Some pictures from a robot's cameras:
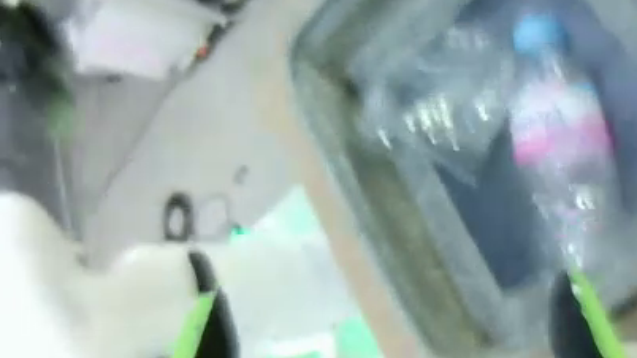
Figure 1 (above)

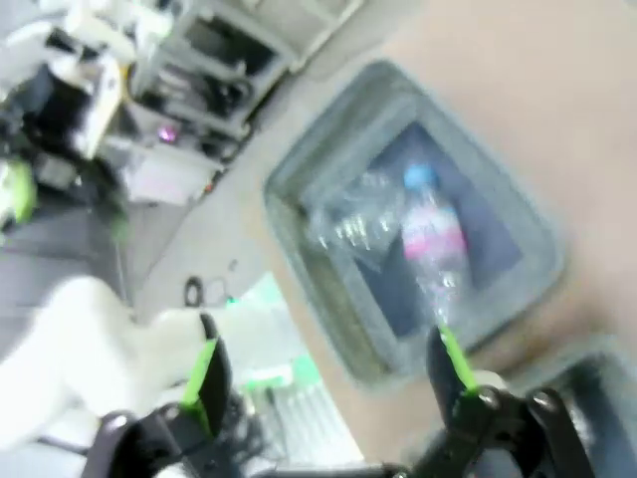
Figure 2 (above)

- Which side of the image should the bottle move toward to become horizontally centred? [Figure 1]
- left
